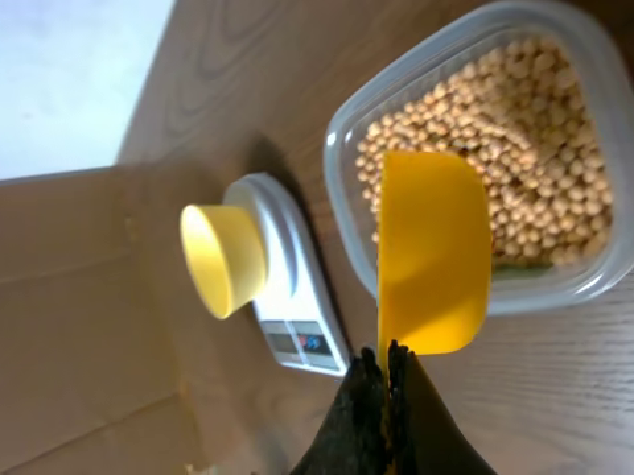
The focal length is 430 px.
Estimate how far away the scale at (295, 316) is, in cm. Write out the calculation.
Real size ≈ 21.9 cm
Edges: (243, 177), (322, 373)
Size in pixels = √((322 - 243)² + (373 - 177)²) = 211 px
Distance = focal length · real size / size in pixels = 430 · 21.9 / 211 = 44.6 cm
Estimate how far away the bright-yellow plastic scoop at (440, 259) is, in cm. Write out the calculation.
Real size ≈ 2.9 cm
Edges: (379, 259), (490, 259)
Size in pixels = 490 - 379 = 111 px
Distance = focal length · real size / size in pixels = 430 · 2.9 / 111 = 11.2 cm
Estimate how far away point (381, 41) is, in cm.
29.5
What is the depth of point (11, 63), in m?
0.570
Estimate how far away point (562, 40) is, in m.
0.141
